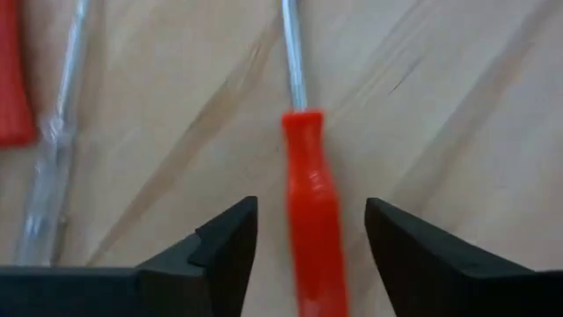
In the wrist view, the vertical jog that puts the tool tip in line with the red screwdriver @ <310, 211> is 0.1cm down.
